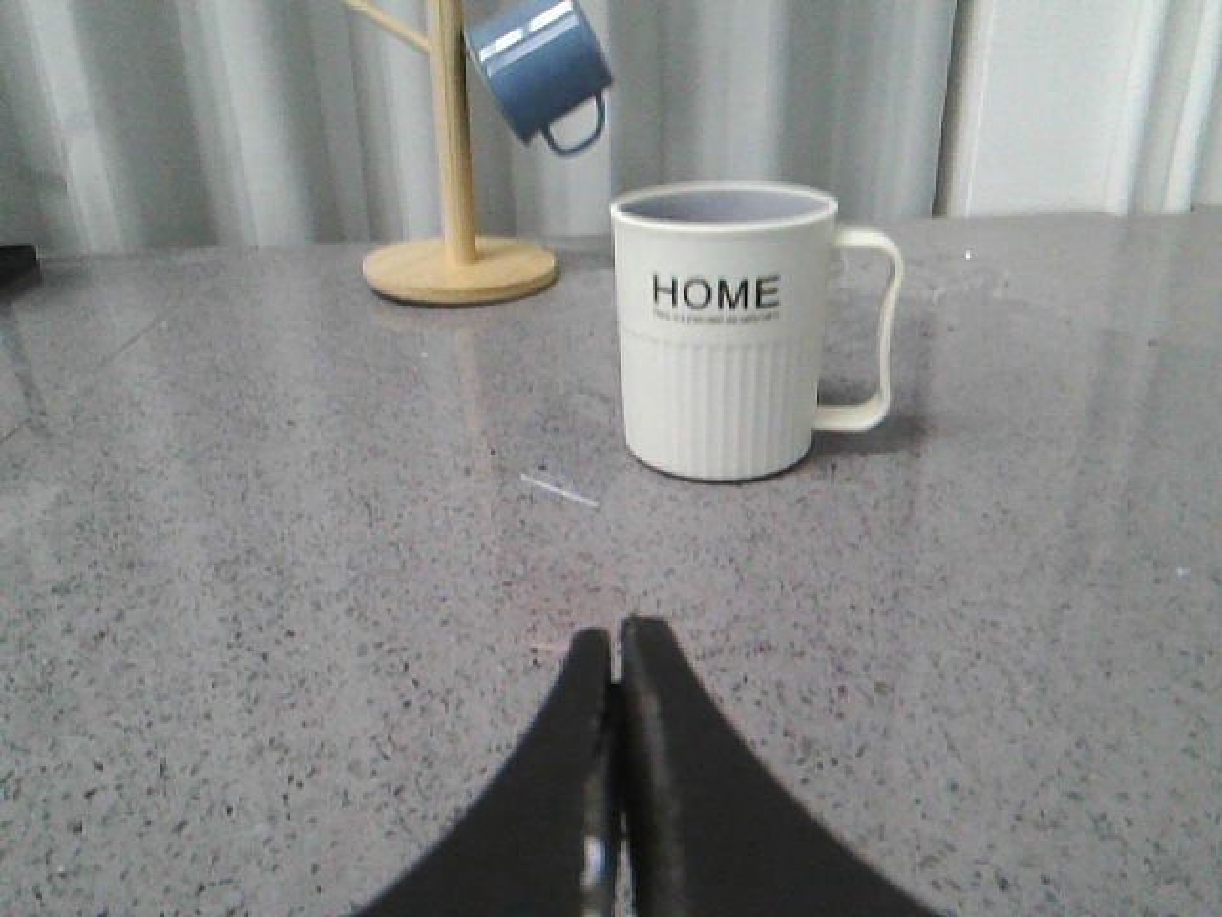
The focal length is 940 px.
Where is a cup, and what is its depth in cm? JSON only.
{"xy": [722, 262], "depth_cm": 31.8}
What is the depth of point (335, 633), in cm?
27.6
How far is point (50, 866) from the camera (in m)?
0.203
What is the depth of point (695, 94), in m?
0.742
